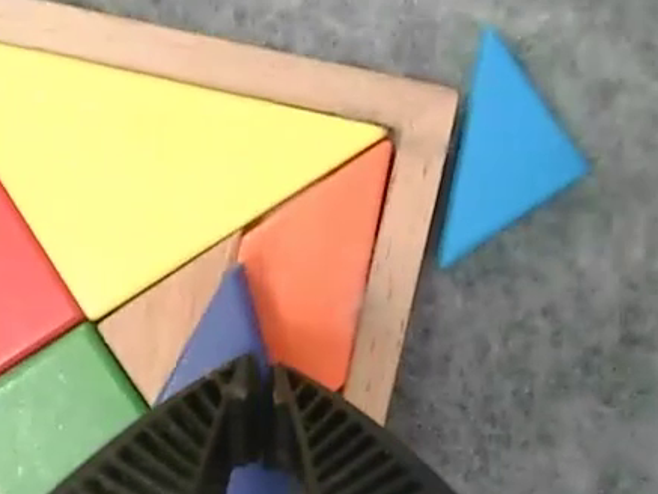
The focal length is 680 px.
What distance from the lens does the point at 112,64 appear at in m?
0.135

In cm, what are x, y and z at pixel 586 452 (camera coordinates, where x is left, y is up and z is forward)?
(-5.5, -4.4, 14.9)

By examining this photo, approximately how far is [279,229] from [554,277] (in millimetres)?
59

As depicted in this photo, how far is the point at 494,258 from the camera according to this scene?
0.481 feet

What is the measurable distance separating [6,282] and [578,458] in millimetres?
125

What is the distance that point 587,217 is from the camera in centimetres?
14.7

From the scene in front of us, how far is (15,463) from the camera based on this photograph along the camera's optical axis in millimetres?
135

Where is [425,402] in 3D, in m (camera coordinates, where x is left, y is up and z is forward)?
(-0.021, -0.034, 0.148)

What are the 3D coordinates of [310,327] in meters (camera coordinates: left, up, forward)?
(0.004, -0.016, 0.135)

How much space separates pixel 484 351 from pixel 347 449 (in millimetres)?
56

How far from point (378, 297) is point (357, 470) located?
0.045m

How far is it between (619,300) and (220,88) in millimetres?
94

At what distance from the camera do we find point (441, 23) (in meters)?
0.145

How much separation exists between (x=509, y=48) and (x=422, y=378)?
72 millimetres

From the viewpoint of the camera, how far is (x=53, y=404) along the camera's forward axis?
0.443ft

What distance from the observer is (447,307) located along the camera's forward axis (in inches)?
5.79

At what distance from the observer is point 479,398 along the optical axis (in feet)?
0.486

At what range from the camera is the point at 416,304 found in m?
0.147
